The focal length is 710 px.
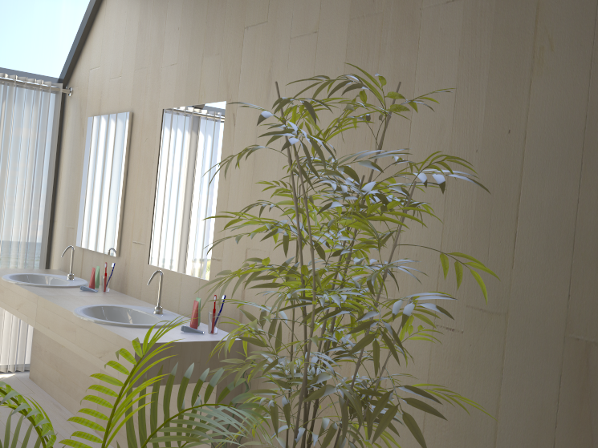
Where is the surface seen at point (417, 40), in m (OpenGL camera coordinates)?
(0.40, 0.63, -2.43)

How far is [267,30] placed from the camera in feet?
10.3

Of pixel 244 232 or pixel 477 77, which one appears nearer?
pixel 477 77

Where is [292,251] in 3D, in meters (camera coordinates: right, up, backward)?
(-0.03, -0.11, -2.89)

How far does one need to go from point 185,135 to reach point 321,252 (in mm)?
2053

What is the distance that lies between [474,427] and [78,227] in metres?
3.26

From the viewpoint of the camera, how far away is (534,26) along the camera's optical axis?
2.08 m

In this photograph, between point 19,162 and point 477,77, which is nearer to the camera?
point 477,77

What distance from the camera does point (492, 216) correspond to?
215 cm

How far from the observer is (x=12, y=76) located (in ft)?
15.7

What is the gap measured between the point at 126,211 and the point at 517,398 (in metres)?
2.72

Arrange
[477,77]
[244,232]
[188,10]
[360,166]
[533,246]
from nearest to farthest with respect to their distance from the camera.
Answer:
[533,246], [477,77], [360,166], [244,232], [188,10]

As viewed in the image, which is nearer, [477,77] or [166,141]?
[477,77]

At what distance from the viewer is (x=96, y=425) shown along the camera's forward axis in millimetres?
1411

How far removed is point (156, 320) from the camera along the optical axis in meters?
3.38

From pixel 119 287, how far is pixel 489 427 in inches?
103

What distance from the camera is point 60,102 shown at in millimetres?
4954

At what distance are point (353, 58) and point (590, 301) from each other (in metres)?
1.26

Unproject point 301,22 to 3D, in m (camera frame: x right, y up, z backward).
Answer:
(0.01, 0.84, -2.94)

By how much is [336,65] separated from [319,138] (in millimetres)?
1202

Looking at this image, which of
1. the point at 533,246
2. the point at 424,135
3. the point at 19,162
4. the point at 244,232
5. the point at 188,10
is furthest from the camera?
the point at 19,162

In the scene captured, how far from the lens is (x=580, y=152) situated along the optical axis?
1949mm

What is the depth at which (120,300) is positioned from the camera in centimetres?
385
